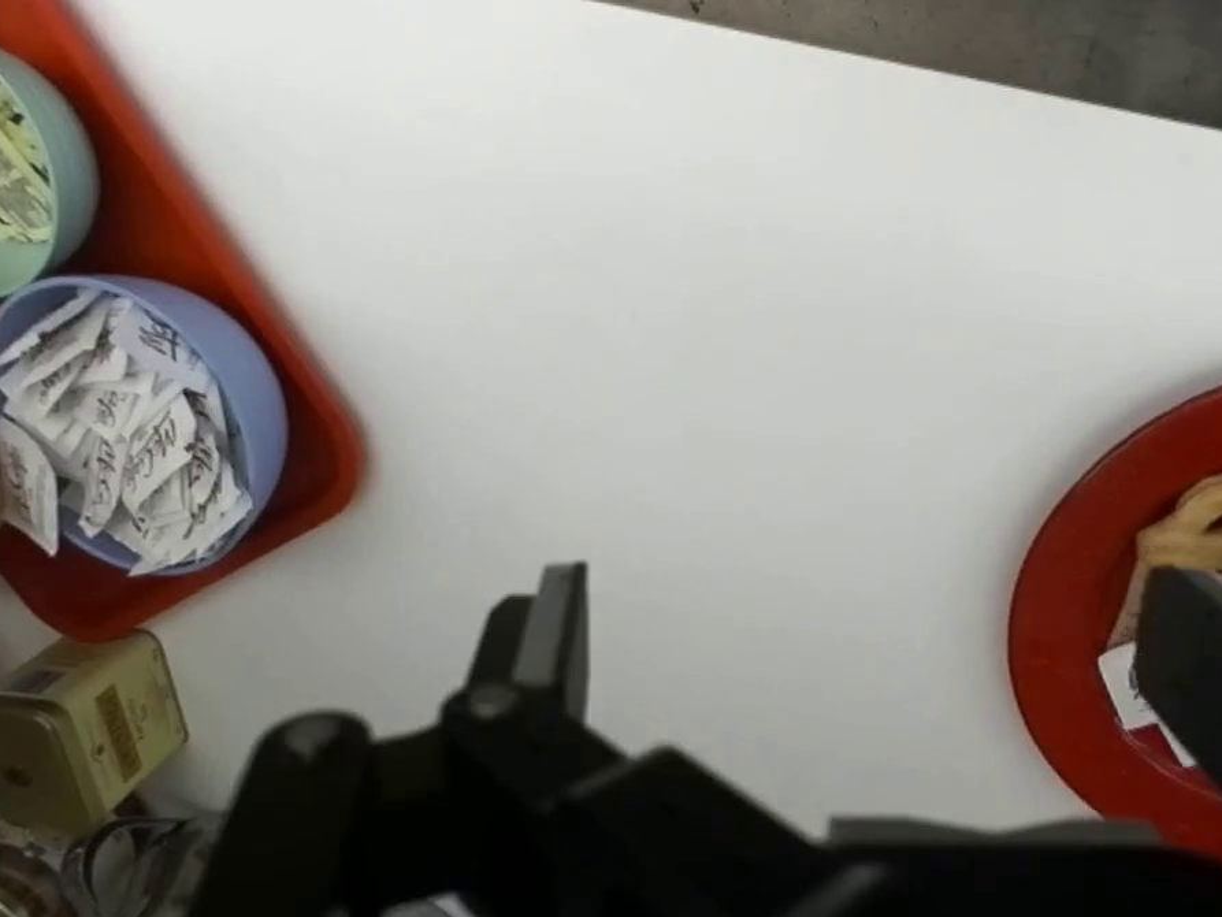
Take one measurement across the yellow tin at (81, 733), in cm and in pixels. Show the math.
True size ≈ 11.5 cm
Opposite edges: (52, 645), (108, 816)
Size in the image = √((108 - 52)² + (816 - 645)²) = 180 px
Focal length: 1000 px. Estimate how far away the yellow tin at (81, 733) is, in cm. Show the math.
Distance = focal length · true size / size in the image = 1000 · 11.5 / 180 = 63.9 cm
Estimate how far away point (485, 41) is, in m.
0.442
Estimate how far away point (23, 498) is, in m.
0.570
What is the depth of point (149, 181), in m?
0.513
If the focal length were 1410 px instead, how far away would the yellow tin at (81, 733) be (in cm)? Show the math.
Distance = focal length · true size / size in the image = 1410 · 11.5 / 180 = 90.1 cm
